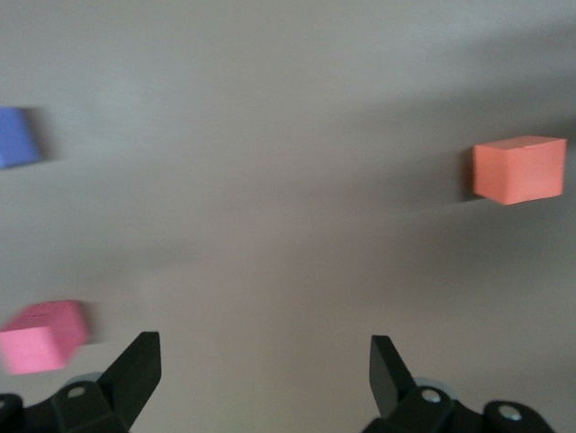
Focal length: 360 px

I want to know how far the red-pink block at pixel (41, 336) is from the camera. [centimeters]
Roughly 40.3 cm.
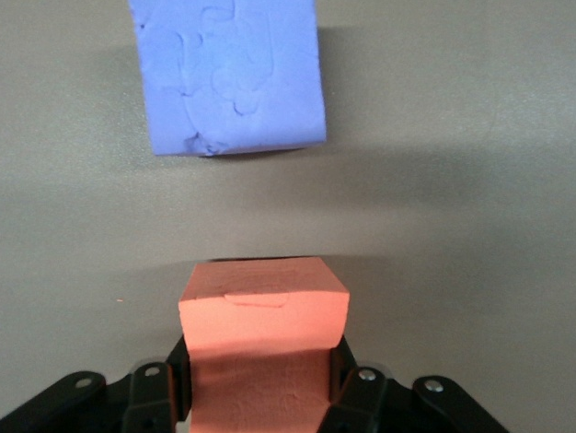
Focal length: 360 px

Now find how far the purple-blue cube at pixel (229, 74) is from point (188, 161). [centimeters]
Roughly 7.3 cm.
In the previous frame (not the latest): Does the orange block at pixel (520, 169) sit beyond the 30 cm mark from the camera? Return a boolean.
True
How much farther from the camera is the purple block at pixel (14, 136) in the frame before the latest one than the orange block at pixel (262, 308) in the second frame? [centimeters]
24.2 cm.
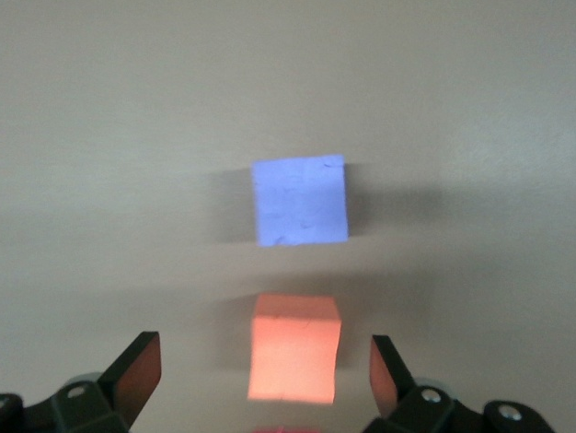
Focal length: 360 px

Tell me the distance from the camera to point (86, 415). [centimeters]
Roughly 9.1 cm.
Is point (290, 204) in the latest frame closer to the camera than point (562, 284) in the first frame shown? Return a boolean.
True
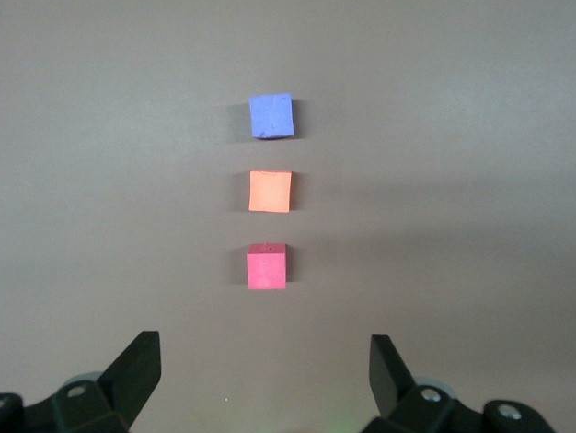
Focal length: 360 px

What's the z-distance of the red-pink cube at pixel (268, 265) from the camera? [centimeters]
Roughly 56.2 cm.
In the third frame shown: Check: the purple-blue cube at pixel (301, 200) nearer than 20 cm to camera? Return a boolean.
False
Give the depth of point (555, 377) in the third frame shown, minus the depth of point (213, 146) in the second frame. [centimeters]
18.5 cm.
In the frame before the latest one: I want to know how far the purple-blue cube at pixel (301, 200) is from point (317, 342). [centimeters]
Roughly 10.1 cm.
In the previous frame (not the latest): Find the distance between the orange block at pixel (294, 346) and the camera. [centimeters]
Roughly 25.2 cm.
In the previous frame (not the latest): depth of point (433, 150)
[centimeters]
Roughly 29.5 cm.
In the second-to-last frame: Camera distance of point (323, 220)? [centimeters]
Roughly 24.2 cm.
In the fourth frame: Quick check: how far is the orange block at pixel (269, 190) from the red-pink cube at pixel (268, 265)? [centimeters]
Roughly 11.9 cm.
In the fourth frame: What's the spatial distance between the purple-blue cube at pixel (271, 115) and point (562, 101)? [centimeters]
Roughly 47.2 cm.
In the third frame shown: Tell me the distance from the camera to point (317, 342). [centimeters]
Roughly 25.1 cm.
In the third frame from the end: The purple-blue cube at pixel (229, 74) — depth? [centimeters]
Roughly 11.9 cm.
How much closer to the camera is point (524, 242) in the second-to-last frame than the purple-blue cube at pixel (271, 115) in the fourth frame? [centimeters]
22.1 cm.
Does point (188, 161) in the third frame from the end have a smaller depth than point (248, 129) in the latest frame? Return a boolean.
True
